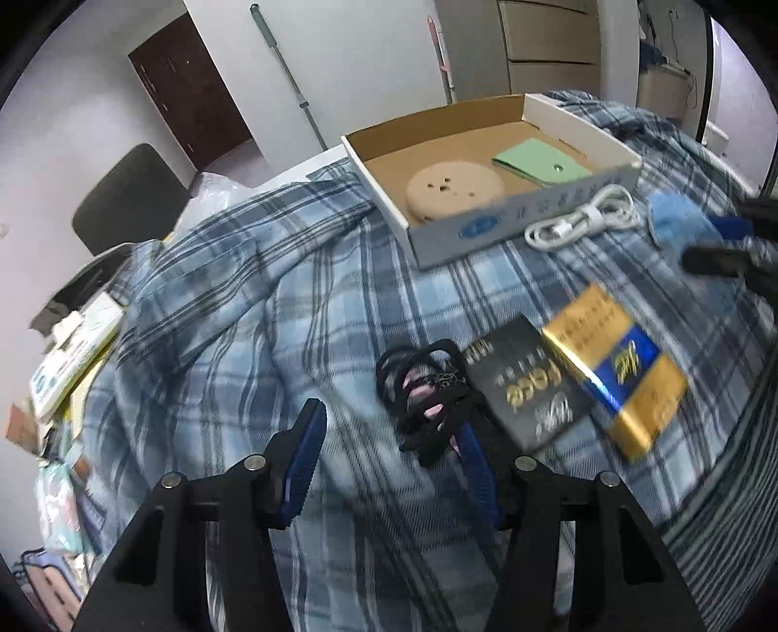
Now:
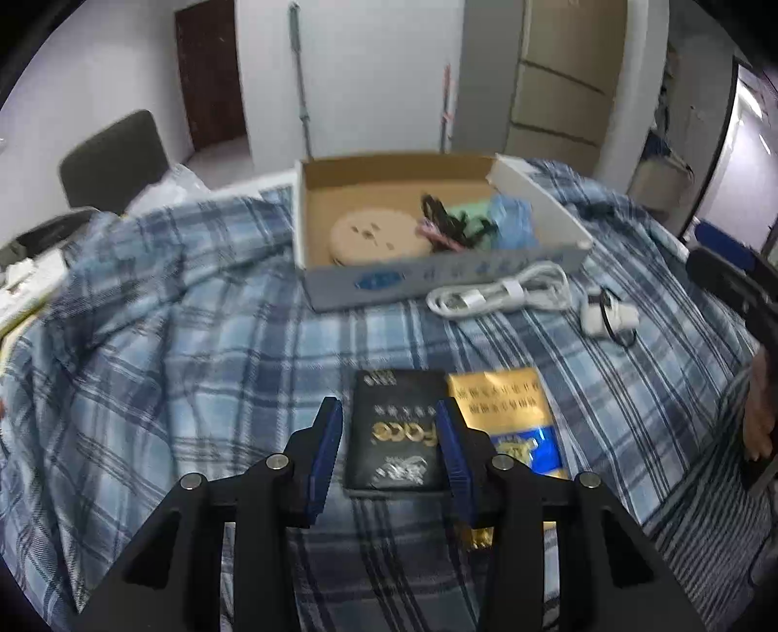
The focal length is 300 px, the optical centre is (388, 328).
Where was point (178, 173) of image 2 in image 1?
[210, 182]
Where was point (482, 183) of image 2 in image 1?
[519, 122]
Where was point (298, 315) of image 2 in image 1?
[405, 277]
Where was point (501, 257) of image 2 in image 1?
[575, 187]
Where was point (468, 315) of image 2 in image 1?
[562, 245]
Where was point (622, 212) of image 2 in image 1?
[651, 128]
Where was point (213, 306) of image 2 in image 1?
[309, 290]
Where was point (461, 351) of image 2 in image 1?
[567, 279]
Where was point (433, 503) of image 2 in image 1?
[586, 421]
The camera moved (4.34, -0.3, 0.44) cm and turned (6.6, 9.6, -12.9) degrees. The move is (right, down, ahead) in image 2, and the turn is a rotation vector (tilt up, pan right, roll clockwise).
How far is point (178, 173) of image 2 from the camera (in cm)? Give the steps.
Match in image 1: (210, 182)
Lens distortion: too large to triangulate
Depth by eye ~ 27.7 cm
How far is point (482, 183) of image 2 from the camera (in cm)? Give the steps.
Match in image 1: (519, 122)
Lens distortion: too large to triangulate
Depth by eye ~ 33.5 cm
